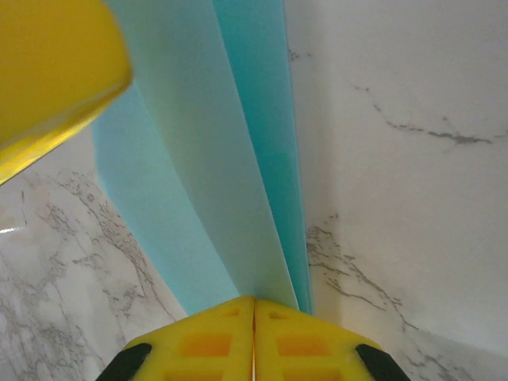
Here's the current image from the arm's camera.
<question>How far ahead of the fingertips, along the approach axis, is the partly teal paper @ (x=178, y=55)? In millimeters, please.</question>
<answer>42</answer>
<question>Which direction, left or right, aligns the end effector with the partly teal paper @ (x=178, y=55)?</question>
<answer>left</answer>
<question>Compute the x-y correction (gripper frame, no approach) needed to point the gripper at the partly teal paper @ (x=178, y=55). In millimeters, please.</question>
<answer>26 left and 70 up</answer>
